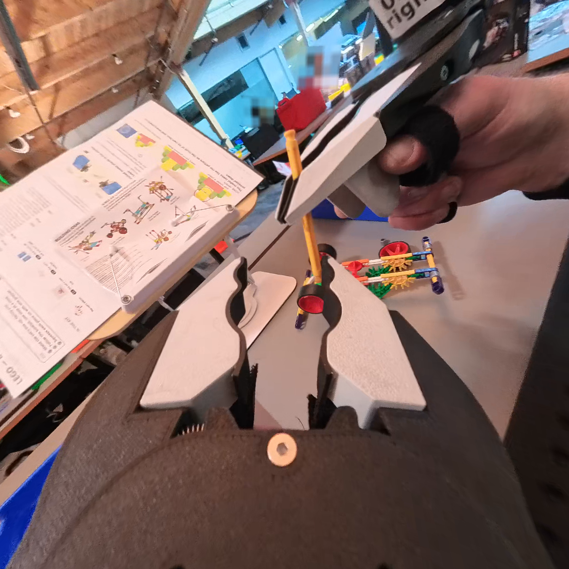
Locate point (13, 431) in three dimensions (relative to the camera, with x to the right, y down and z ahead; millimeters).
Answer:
(-1539, 836, 1354)

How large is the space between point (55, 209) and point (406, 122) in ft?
1.558

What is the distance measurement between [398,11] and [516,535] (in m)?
0.247

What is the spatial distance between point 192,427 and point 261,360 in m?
0.304

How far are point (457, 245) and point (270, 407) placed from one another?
0.321 meters

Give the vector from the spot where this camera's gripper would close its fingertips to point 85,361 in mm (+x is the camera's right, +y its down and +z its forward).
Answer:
(-1446, 577, 1586)

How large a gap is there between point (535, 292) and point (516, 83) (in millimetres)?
192

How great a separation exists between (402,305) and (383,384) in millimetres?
261

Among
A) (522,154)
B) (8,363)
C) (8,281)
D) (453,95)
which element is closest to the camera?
(453,95)

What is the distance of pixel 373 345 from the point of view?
7.8 cm

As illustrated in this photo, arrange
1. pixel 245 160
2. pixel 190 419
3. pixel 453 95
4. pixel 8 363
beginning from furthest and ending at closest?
1. pixel 245 160
2. pixel 8 363
3. pixel 453 95
4. pixel 190 419

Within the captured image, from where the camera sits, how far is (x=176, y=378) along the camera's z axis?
6.8 centimetres

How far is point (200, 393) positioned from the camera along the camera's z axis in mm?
63

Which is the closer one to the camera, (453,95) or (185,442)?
(185,442)

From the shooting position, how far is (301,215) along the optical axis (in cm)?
13.0

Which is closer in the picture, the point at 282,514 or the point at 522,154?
the point at 282,514

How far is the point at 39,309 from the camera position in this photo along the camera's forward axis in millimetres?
311

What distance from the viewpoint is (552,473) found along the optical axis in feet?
0.468

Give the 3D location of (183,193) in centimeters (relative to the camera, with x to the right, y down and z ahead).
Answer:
(-16.1, -14.5, 38.0)

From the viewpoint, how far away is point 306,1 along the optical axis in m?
4.948

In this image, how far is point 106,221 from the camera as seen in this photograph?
13.81 inches

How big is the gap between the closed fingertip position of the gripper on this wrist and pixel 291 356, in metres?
0.217

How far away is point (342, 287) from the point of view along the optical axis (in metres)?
0.105

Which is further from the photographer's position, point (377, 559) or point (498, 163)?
point (498, 163)

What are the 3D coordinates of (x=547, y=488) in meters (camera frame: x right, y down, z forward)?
(0.154, 0.120, 0.140)

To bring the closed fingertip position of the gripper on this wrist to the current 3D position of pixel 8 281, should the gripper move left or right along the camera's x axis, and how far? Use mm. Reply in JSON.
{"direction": "left", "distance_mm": 371}

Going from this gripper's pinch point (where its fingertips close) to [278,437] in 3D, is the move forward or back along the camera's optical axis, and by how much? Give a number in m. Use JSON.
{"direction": "back", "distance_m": 0.100}
